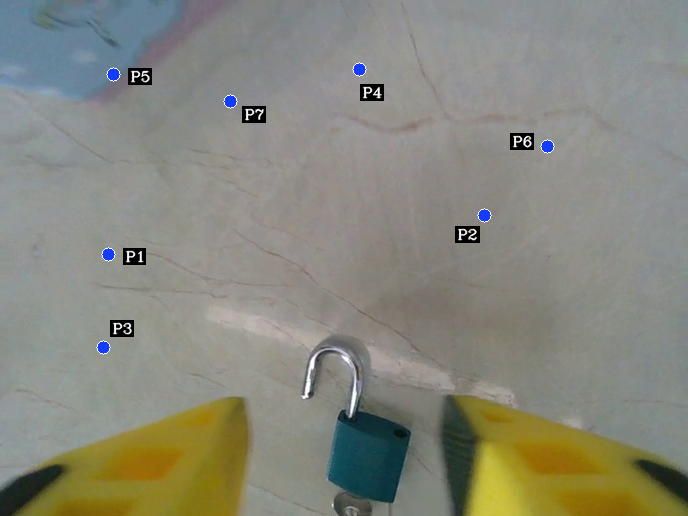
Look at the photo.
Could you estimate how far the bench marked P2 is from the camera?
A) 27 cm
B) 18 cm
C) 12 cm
C
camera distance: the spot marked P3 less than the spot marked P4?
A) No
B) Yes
A
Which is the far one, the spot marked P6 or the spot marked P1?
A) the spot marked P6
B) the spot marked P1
B
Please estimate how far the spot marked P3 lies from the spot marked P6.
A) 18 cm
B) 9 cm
A
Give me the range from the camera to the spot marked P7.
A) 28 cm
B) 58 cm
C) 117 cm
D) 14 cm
D
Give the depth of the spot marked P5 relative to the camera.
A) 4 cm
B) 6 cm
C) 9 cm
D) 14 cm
D
